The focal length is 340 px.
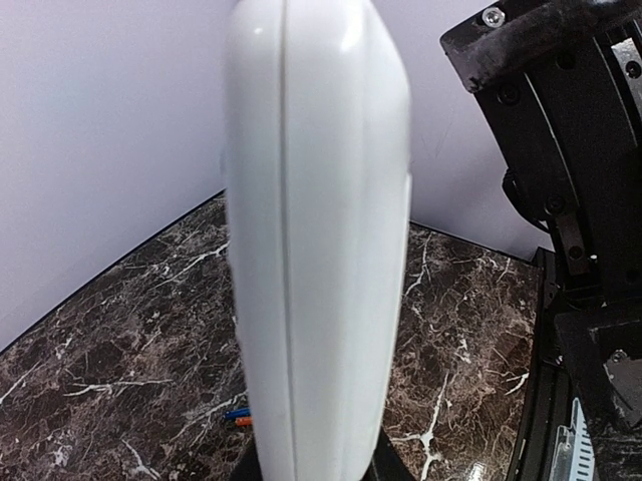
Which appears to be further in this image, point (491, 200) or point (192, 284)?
point (491, 200)

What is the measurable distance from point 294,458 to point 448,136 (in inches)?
27.28

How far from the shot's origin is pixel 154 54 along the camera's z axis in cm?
53.7

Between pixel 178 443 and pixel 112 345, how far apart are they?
193mm

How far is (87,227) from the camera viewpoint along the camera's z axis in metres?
0.54

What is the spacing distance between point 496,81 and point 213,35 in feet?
2.39

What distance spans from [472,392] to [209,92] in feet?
2.46

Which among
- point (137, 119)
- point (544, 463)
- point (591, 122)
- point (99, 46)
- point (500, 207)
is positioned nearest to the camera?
point (591, 122)

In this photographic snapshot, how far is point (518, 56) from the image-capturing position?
0.08 metres

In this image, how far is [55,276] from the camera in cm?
49.8

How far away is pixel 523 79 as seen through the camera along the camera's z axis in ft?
0.28

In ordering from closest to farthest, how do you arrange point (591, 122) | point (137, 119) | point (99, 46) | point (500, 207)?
point (591, 122)
point (99, 46)
point (137, 119)
point (500, 207)

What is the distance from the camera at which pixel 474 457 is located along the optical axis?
1.029ft

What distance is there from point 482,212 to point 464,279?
198 millimetres

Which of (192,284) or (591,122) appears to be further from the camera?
(192,284)

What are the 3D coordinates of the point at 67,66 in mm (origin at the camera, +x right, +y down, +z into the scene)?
(-391, -280, 402)

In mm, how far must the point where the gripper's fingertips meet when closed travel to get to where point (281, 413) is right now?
59

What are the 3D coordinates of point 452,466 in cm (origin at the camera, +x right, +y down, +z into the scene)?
(15.8, 25.4, 30.9)

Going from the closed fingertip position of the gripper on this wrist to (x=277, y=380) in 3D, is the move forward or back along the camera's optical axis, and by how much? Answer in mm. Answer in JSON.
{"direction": "back", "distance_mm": 52}

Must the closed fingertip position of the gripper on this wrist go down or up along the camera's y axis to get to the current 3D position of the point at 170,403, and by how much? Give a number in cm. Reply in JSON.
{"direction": "down", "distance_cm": 14.8}

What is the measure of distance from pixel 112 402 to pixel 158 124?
50.8 centimetres

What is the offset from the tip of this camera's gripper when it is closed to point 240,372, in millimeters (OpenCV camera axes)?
(-97, 116, 327)

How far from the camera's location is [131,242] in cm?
63.8

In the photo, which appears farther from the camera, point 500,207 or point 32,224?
point 500,207

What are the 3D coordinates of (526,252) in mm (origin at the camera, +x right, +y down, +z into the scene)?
(468, 22, 657)

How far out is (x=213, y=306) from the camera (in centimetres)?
51.1

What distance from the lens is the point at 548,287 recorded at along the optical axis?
0.52 meters
